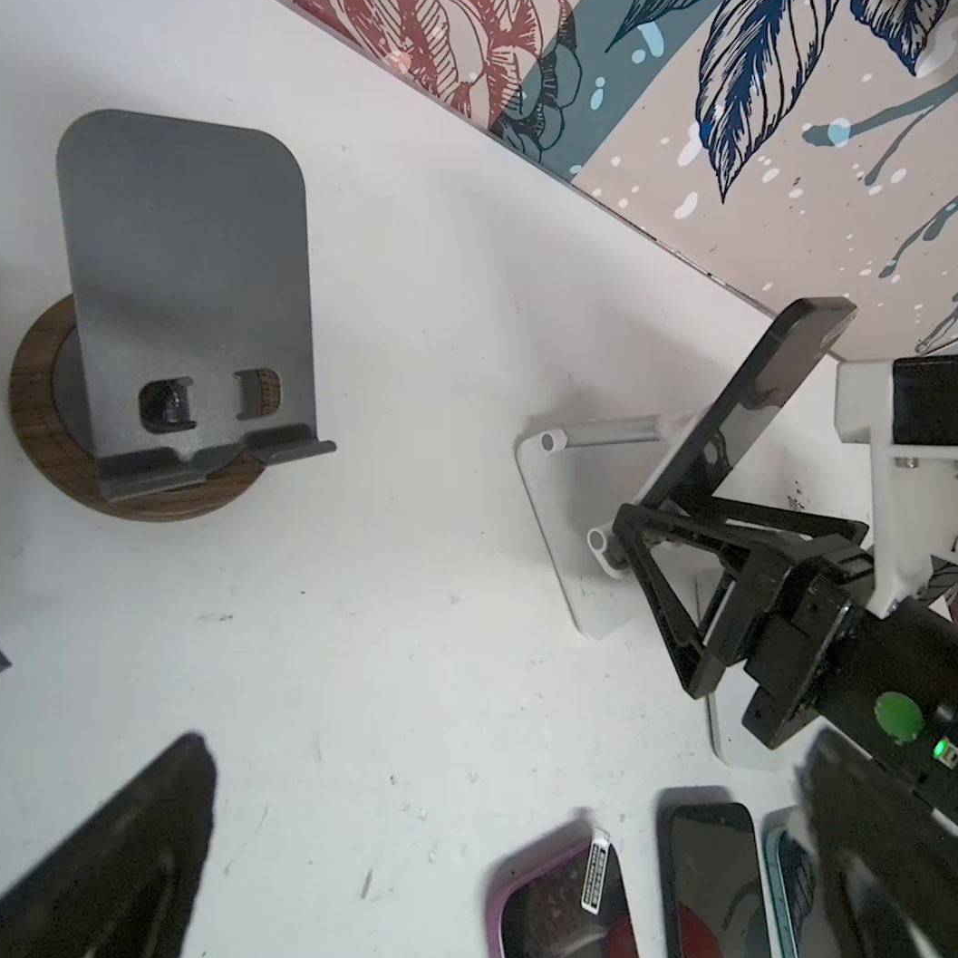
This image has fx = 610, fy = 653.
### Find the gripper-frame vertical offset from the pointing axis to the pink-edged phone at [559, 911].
down: 8.0 inches

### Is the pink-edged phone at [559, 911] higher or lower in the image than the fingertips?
lower

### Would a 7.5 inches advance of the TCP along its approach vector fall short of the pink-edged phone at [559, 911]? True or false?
false

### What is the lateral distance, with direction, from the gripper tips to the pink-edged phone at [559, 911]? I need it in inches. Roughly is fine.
1 inch to the right

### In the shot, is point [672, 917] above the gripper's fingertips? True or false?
false

